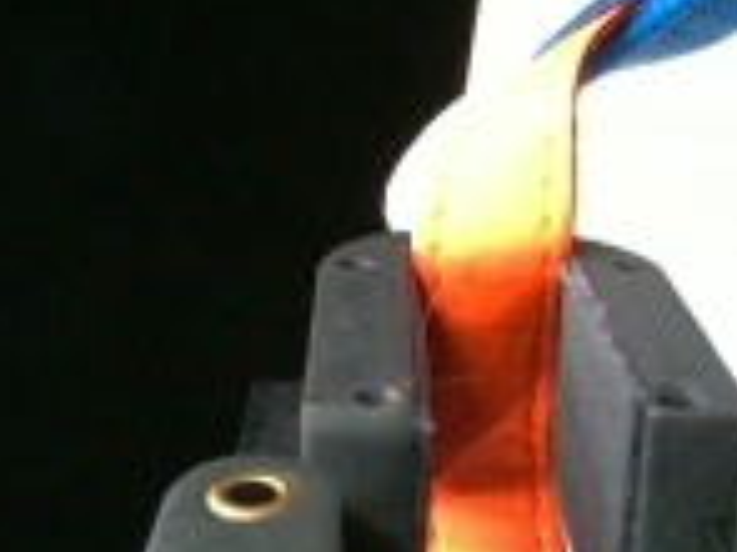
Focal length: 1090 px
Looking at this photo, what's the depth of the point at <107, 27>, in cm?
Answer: It's 130.3 cm away.
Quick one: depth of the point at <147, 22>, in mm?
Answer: 1327 mm from the camera.
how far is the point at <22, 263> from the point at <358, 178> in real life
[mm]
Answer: I'd say 452 mm.
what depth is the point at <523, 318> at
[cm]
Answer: Around 10.7 cm.
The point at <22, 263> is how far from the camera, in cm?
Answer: Roughly 123.4 cm from the viewpoint.
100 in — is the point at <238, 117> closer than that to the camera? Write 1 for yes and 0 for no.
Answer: 1
